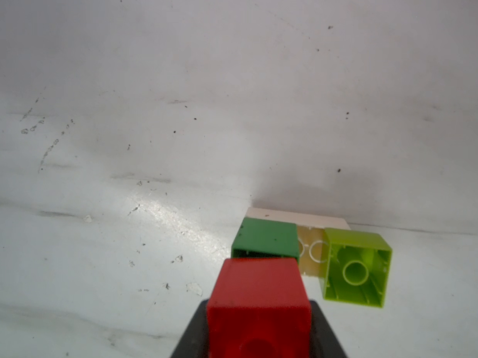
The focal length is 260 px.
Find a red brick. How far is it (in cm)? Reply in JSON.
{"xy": [257, 310], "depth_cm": 7.8}
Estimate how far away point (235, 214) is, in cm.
18.0
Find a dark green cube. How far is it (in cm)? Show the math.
Position in the image: (264, 239)
Opposite edges: (235, 236), (298, 241)
Size in pixels = √((298 - 235)² + (241 - 236)²) = 63 px
True size ≈ 3.3 cm
Depth = focal length × true size / size in pixels = 260 × 3.3 / 63 = 13.6 cm
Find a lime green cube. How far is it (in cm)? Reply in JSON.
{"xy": [358, 267], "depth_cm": 14.0}
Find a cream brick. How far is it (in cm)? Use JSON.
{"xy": [279, 214], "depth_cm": 17.2}
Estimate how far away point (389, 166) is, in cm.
16.5
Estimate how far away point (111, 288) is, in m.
0.200
